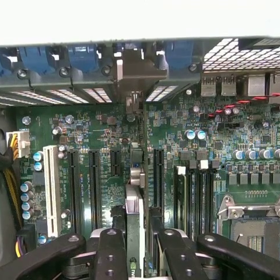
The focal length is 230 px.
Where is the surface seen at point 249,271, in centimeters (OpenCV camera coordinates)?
(3.9, 4.7, 8.2)

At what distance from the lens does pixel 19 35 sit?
6.6 centimetres

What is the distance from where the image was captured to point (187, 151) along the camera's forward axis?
0.223 metres

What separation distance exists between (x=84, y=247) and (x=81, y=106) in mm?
146

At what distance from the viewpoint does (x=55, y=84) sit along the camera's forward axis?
10.9 centimetres

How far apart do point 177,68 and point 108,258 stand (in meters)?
0.087

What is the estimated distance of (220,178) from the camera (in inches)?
8.94

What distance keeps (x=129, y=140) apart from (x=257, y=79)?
0.120m

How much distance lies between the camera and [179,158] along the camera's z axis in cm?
22.2

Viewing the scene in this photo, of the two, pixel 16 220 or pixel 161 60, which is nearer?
pixel 161 60

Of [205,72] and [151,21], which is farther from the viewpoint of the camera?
[205,72]

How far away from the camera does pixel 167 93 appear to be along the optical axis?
6.15 inches

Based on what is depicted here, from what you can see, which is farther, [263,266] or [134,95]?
[134,95]

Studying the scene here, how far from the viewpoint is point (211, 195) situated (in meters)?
0.226

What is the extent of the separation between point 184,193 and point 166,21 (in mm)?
178

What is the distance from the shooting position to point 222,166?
22.7cm

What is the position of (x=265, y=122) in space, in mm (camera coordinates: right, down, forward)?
(114, -16, 215)

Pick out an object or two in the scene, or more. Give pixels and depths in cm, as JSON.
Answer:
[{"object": "green motherboard", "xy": [96, 134], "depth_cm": 21.8}, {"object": "processor socket", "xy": [257, 222], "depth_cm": 23.0}, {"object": "case wall among blue clips", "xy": [27, 59], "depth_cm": 9.4}, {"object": "gpu", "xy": [134, 222], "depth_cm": 13.7}]
